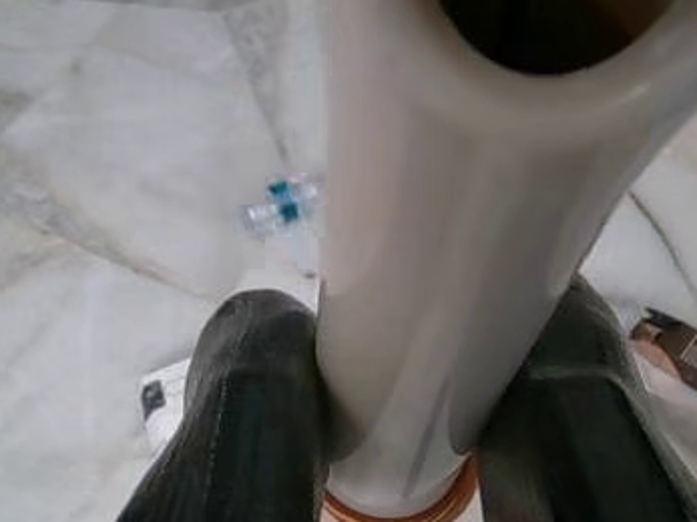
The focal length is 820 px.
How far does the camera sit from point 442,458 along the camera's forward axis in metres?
0.087

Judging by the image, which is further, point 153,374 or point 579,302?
point 153,374

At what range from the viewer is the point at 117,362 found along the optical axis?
0.860 metres

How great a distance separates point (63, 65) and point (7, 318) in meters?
0.397

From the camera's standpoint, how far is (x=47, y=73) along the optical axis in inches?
43.85

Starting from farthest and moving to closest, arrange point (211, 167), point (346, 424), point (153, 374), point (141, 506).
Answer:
1. point (211, 167)
2. point (153, 374)
3. point (346, 424)
4. point (141, 506)

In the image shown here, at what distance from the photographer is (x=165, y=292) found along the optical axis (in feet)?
2.969

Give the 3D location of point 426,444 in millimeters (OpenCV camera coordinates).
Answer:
(8, 19, 84)

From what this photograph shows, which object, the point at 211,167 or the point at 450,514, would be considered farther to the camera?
the point at 211,167

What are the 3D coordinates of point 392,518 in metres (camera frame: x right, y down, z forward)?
(0.005, 0.032, 0.099)

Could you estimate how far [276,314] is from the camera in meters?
0.084

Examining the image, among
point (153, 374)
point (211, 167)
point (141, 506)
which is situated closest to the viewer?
point (141, 506)

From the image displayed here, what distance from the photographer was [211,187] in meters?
0.980

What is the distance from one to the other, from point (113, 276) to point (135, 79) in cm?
31.3

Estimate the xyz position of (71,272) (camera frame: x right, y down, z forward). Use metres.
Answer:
(-0.317, 0.013, 0.927)

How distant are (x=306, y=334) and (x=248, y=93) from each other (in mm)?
1016

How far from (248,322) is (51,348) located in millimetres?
857

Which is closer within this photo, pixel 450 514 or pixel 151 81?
pixel 450 514

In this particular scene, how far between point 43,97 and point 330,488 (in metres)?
1.099

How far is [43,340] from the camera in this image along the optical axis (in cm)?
88.1

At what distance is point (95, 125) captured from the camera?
3.449 ft

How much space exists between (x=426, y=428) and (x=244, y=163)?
938 mm

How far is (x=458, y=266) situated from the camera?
0.064m
